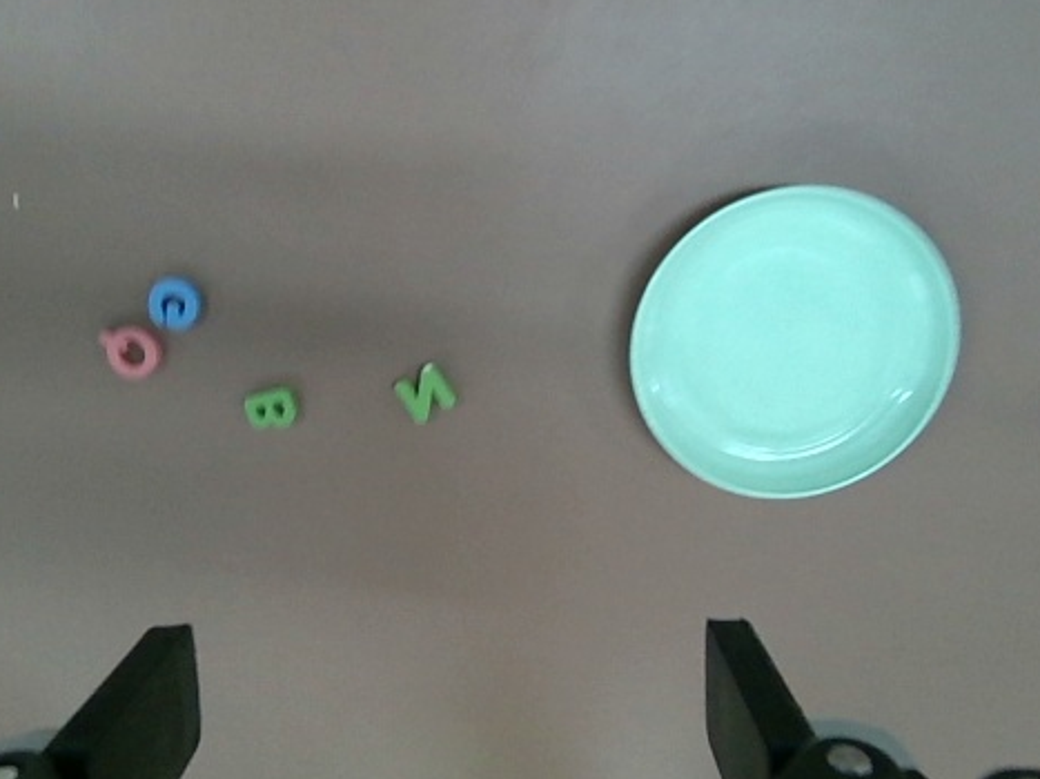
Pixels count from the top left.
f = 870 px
> Tell me the width of the mint green plate in the real world. Answer in centimeters.
20.1 cm
> How far is the small green letter at 430,388 from where the picture was taken? Answer in centimeters.
55.3 cm
> What's the range from the camera to the mint green plate? Answer in centimeters.
53.9 cm
